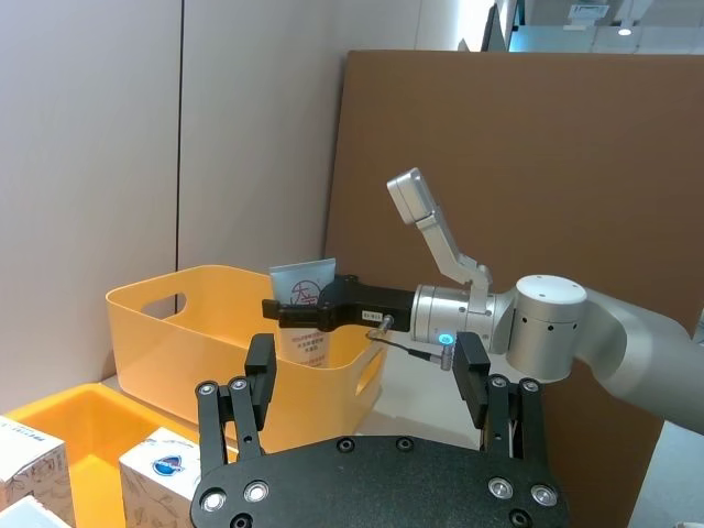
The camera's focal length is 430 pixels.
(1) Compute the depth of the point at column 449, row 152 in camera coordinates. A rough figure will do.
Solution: about 83 cm
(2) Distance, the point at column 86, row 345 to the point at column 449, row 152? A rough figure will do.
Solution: about 67 cm
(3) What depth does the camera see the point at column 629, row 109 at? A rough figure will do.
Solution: about 68 cm
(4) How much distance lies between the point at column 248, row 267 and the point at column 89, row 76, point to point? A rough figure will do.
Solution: about 39 cm
